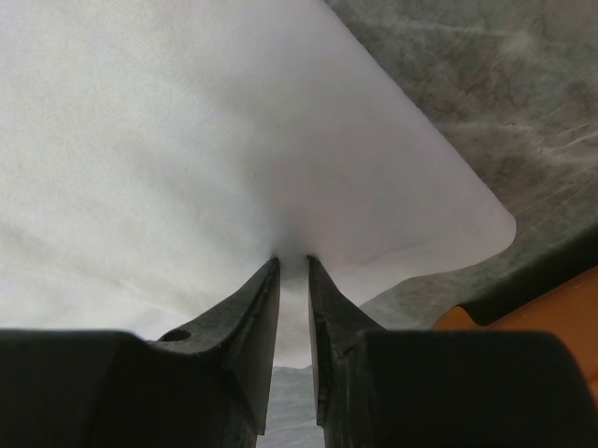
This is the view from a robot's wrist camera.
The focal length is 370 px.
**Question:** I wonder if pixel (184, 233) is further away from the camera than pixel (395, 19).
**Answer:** yes

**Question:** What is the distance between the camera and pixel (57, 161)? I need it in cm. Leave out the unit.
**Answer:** 10.3

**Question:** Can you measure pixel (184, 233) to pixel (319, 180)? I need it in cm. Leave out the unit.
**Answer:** 5.2

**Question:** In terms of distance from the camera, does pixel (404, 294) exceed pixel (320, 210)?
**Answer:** yes

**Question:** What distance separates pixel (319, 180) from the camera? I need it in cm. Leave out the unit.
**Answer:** 12.3

